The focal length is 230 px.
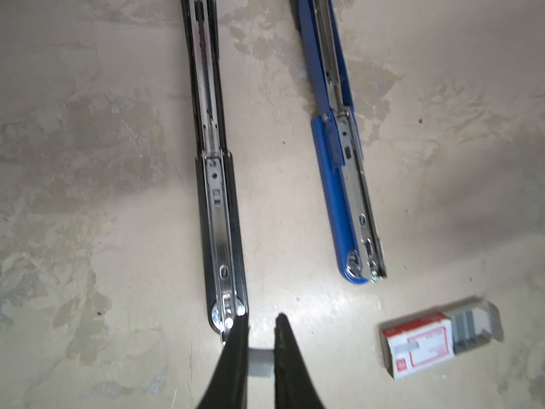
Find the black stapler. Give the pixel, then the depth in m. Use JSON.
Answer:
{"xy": [220, 212], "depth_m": 0.180}

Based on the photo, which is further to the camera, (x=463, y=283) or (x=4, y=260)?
(x=463, y=283)

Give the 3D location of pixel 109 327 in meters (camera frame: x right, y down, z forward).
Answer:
(-0.141, 0.099, 0.192)

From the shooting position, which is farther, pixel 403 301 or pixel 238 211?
pixel 403 301

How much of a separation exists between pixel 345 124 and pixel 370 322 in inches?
7.16

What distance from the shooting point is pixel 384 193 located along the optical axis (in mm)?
234

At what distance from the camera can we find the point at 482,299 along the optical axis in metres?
0.261

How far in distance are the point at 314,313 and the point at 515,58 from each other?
12.81 inches

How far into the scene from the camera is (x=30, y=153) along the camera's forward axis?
174 mm

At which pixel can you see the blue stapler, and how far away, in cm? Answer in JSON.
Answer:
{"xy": [345, 184], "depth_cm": 20.0}

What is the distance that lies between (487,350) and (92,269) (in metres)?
0.403

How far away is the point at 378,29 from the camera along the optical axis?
0.224 metres

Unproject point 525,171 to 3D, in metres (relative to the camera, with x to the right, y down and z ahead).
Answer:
(0.272, -0.033, 0.263)

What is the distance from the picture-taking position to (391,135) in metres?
0.232

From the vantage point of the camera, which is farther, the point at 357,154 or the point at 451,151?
the point at 451,151

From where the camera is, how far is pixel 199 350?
20.7cm

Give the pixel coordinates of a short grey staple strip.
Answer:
(259, 360)

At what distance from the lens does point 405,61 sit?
0.231 m

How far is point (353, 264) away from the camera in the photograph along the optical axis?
0.724 ft
